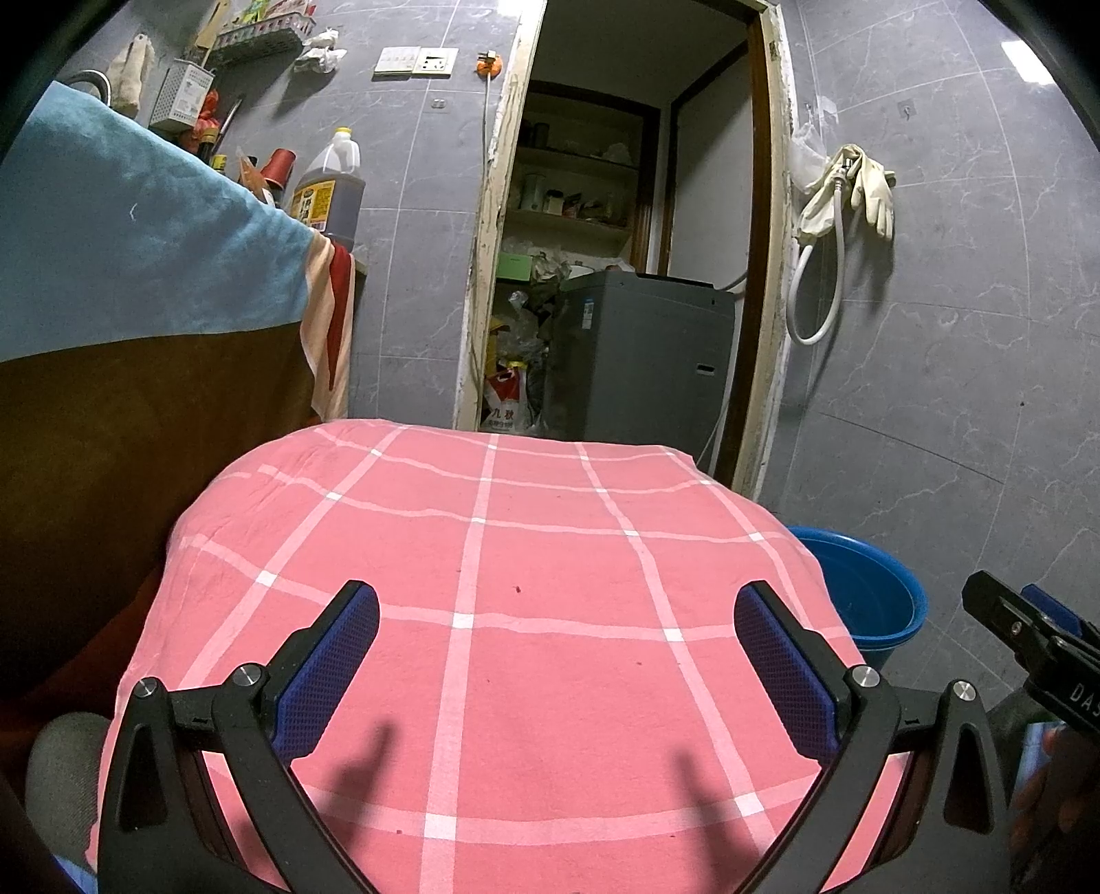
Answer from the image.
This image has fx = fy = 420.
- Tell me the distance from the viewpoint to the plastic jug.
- 49.7 cm
